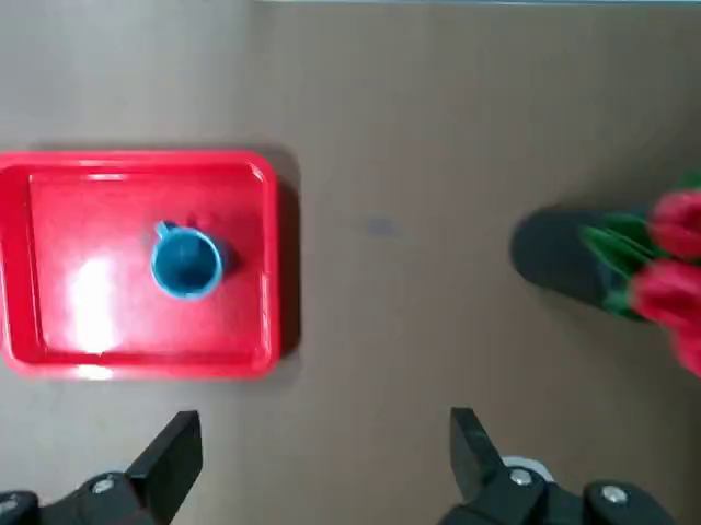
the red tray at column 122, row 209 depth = 20.1 in.
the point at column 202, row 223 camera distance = 20.2 in.
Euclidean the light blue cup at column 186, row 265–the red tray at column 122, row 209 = 4.1 in.
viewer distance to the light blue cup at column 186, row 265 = 20.0 in.
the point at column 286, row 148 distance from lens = 19.8 in.
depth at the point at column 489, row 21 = 19.2 in.
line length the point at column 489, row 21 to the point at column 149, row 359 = 22.5 in.
